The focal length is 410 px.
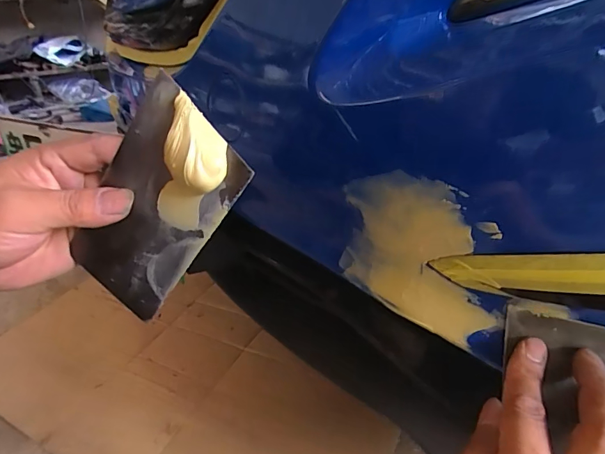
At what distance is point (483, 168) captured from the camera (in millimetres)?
255

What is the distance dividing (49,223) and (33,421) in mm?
680

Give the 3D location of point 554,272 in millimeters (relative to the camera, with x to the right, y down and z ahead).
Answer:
(130, 23, 211)

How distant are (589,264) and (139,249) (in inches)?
9.78

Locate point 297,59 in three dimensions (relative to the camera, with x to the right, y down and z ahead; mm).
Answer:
(-6, -205, 500)

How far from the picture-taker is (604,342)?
24.2 centimetres

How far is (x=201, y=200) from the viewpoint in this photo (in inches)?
9.22

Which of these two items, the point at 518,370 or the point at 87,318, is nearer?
the point at 518,370

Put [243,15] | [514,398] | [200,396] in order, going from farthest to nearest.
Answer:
[200,396]
[243,15]
[514,398]

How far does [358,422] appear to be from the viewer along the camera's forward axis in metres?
0.661

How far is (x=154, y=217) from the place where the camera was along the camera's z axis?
24.7cm

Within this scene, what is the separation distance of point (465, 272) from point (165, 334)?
0.793m

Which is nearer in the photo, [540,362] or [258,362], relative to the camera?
[540,362]

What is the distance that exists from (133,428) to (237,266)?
1.306ft

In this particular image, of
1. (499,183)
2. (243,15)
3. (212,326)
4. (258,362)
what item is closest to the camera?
(499,183)

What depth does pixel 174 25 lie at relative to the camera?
0.438 meters

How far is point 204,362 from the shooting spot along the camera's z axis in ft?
2.677

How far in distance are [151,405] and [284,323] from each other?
41.6 cm

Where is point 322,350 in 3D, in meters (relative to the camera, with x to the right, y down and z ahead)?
(0.021, 0.130, 0.433)

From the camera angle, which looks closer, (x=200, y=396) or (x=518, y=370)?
(x=518, y=370)

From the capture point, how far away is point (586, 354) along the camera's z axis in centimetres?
23.6

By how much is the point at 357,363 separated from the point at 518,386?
0.182 meters

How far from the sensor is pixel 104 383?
0.785 m
